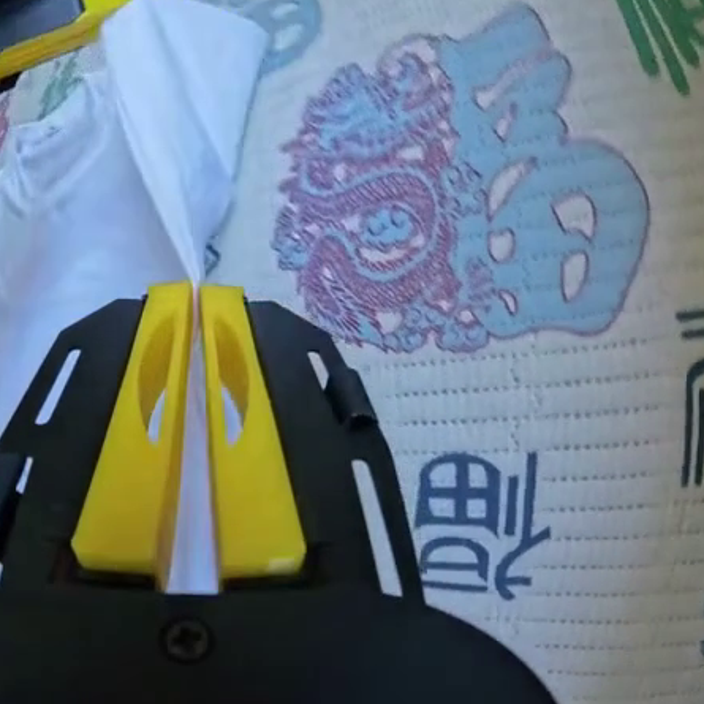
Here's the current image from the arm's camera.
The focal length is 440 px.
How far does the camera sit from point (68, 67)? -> It's roughly 36.5 centimetres from the lens.
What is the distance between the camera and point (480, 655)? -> That's 5.4 centimetres.
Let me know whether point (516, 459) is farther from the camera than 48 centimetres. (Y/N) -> N
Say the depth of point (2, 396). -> 37.4 centimetres or so.
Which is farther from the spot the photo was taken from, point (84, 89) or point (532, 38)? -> Point (84, 89) is the farther one.
